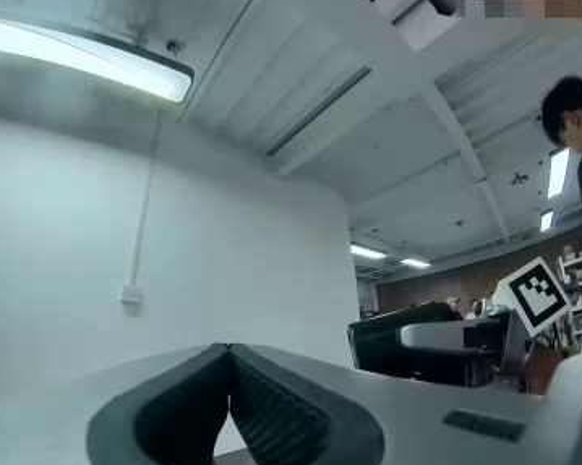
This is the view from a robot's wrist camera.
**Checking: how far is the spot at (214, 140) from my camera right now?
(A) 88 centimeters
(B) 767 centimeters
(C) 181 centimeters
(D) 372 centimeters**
(C) 181 centimeters

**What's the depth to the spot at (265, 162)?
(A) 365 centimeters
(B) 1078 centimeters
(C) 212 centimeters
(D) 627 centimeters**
(C) 212 centimeters

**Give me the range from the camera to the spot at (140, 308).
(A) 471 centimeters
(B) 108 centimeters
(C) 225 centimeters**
(B) 108 centimeters

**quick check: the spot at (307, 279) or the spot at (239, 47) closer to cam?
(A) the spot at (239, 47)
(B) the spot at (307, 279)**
(A) the spot at (239, 47)

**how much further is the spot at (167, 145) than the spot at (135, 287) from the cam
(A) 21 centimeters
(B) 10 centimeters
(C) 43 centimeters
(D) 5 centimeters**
(C) 43 centimeters

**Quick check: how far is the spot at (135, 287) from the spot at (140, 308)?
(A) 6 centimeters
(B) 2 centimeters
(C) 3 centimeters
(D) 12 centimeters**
(D) 12 centimeters

